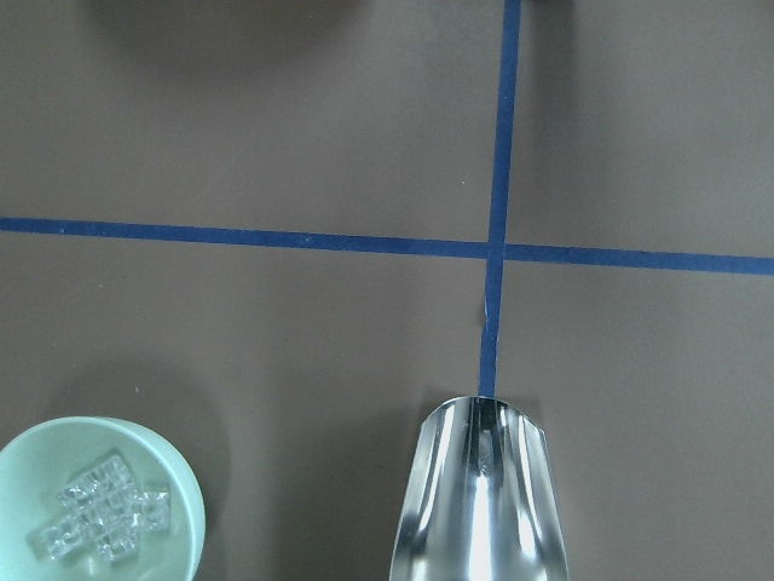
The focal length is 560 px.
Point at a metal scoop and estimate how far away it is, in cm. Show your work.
Pixel: (479, 519)
Endpoints: (406, 489), (552, 489)
Size in the image = 552 − 406 = 146 px
True size ≈ 8.3 cm
Depth = focal length × true size / size in the image = 560 × 8.3 / 146 = 31.8 cm
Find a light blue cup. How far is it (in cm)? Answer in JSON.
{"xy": [39, 462], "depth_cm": 35.3}
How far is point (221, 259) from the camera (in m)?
0.364
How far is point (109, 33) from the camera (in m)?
0.375
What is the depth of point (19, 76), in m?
0.382
